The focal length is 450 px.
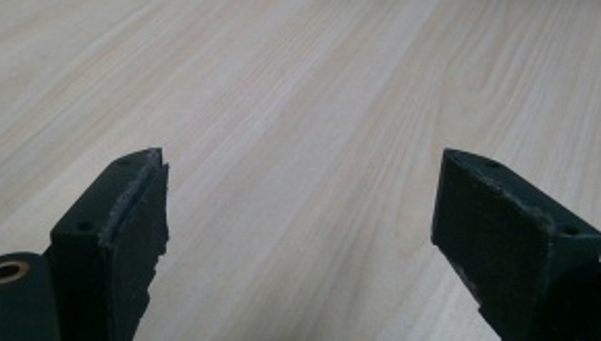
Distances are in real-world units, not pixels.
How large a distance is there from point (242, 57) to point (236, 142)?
0.164ft

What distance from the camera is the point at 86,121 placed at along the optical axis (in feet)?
0.577

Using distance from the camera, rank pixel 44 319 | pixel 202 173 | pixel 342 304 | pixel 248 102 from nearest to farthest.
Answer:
pixel 44 319 → pixel 342 304 → pixel 202 173 → pixel 248 102

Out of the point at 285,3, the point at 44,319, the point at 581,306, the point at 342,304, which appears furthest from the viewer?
the point at 285,3

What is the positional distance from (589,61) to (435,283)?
0.507 ft

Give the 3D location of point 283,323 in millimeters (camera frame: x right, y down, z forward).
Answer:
(-6, 48, 143)

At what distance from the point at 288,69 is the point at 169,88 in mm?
54

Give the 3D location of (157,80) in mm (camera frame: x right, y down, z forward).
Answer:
(-63, -40, 193)

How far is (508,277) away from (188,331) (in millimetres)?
95

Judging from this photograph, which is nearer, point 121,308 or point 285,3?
point 121,308

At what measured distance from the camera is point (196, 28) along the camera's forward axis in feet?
0.704

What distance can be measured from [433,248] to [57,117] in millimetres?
154

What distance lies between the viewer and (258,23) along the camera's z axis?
0.222 meters

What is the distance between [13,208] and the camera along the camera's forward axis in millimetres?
151

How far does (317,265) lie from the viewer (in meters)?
0.155

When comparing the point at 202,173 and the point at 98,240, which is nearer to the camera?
the point at 98,240

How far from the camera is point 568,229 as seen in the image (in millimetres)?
73

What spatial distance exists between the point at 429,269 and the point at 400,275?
0.43 inches

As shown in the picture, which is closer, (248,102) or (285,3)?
(248,102)

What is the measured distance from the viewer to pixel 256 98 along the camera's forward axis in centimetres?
19.3

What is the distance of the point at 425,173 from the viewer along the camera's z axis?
18.2 cm

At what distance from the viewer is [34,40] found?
7.76 inches

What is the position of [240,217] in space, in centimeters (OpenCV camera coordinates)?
(-2.2, 1.7, 16.1)
